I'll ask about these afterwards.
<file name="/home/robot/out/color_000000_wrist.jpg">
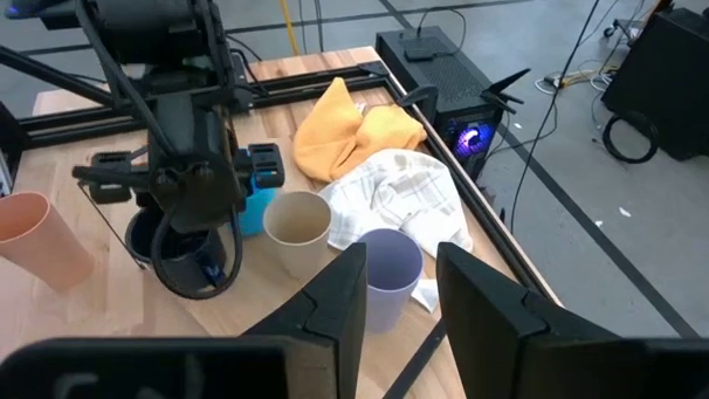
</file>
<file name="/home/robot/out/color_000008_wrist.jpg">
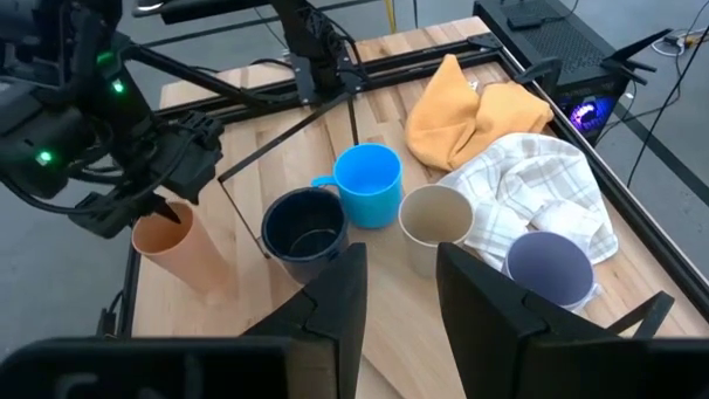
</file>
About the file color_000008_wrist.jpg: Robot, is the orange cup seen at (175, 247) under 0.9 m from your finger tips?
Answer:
yes
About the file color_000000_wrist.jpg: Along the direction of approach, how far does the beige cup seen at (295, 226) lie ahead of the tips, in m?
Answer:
Something like 0.356 m.
